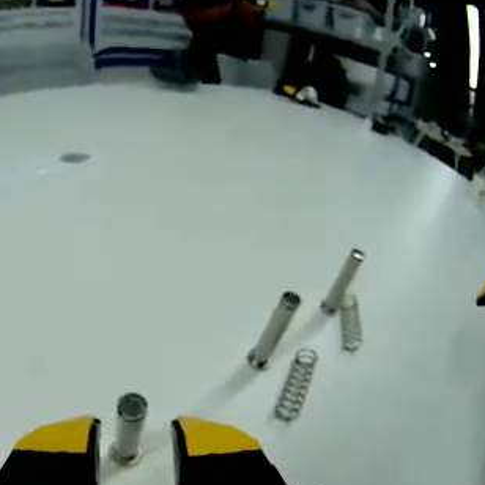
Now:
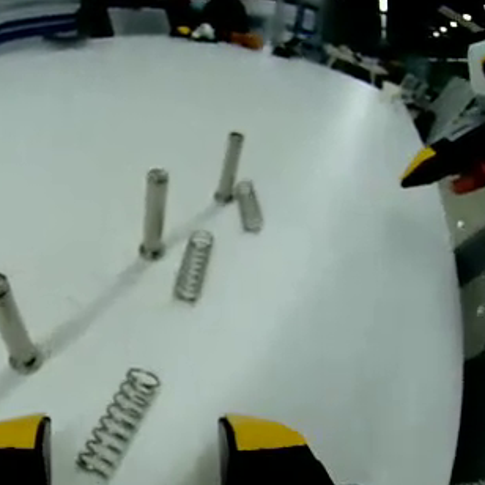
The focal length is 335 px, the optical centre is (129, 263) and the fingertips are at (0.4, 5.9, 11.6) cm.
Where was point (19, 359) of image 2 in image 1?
[120, 453]
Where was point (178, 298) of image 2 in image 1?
[277, 416]
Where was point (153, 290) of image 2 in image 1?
[255, 403]
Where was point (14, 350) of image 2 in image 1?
[120, 446]
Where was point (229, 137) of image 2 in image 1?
[349, 254]
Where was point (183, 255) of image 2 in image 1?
[288, 372]
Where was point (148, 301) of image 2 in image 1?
[250, 413]
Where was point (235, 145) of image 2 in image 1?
[354, 263]
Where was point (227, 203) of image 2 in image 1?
[330, 314]
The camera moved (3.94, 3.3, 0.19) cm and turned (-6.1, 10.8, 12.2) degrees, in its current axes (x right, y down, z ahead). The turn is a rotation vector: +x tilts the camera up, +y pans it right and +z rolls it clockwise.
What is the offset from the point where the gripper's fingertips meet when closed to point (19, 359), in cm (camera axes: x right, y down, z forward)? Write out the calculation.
Same point in image 1: (120, 453)
Lens distortion: too large to triangulate
Estimated depth ≈ 14.7 cm
Right of the camera ≈ -5.2 cm
Down from the camera ≈ 4.6 cm
Offset = (right, down, depth) - fingertips = (-5.2, 4.6, 14.7) - (0.4, 5.9, 11.6) = (-5.6, -1.3, 3.1) cm
Would the fingertips close on that exact spot? no
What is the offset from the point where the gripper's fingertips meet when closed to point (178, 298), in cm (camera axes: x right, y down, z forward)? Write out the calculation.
Same point in image 1: (277, 416)
Lens distortion: too large to triangulate
Estimated depth ≈ 18.8 cm
Right of the camera = (x - centre x) × depth / focal length = (178 - 129) × 18.8 / 335 = 2.7 cm
Down from the camera = (y - centre y) × depth / focal length = (298 - 263) × 18.8 / 335 = 2.0 cm
Offset = (right, down, depth) - fingertips = (2.7, 2.0, 18.8) - (0.4, 5.9, 11.6) = (2.3, -3.9, 7.2) cm
Would the fingertips close on that exact spot? no
